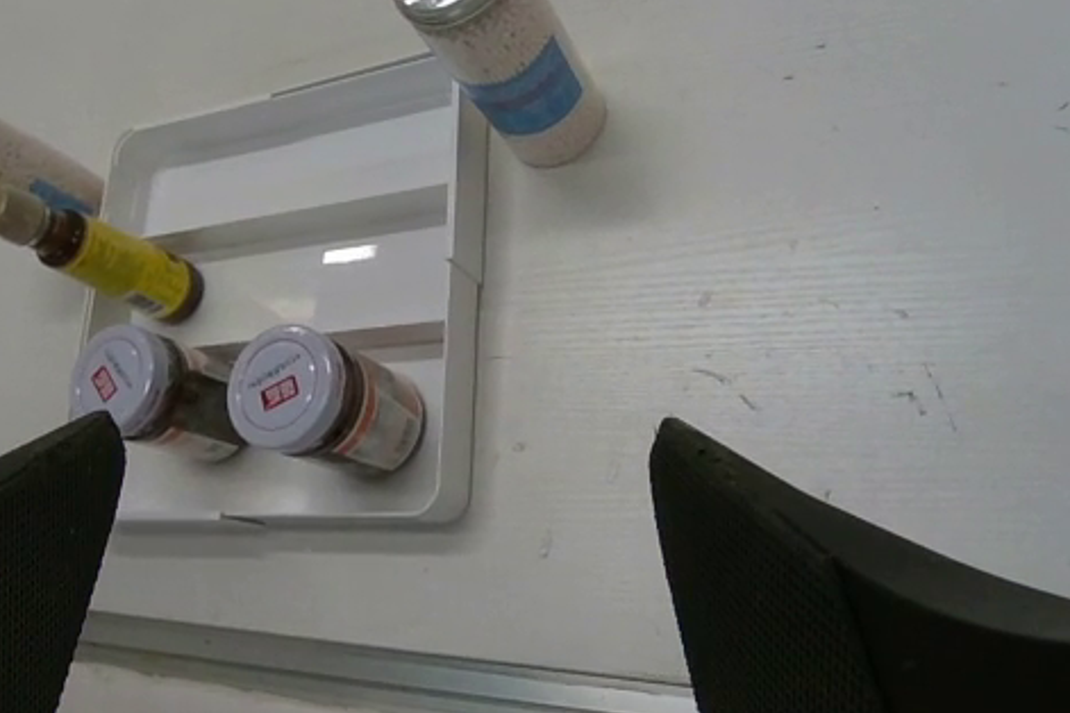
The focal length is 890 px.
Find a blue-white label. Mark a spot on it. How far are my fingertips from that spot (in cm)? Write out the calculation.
Where the fingertips would meet: at (382, 439), depth ≈ 14.9 cm
Blue-white label: at (523, 105), depth ≈ 44.7 cm
Forward = object depth - fingertip depth = 44.7 - 14.9 = 29.8 cm
Right of the fingertips ≈ 5.8 cm
Down from the fingertips ≈ -13.5 cm
Total distance = sqrt(forward^2 + right^2 + down^2) = sqrt(29.8^2 + 5.8^2 + (-13.5)^2) = 33.2 cm
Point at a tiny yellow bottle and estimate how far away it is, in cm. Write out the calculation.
Location: (94, 253)
Opposite edges: (75, 275), (102, 220)
Size in pixels = sqrt((102 - 75)^2 + (275 - 220)^2) = 61 px
True size ≈ 3.6 cm
Distance from the camera = focal length * true size / size in pixels = 890 * 3.6 / 61 = 52.5 cm
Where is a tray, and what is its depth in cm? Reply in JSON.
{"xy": [325, 203], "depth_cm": 56.8}
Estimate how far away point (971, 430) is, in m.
0.369
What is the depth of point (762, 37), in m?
0.466
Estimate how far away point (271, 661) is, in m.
0.496
